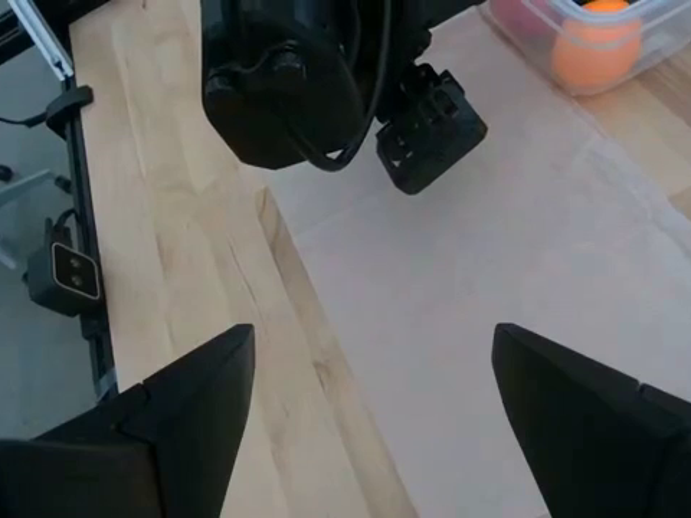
| point (673, 331) distance to camera (mm) | 268 |
| point (478, 154) distance to camera (mm) | 351 |
| point (547, 484) distance to camera (mm) | 86 |
| point (12, 158) distance to camera (mm) | 1962 |
| point (474, 344) distance to camera (mm) | 295 |
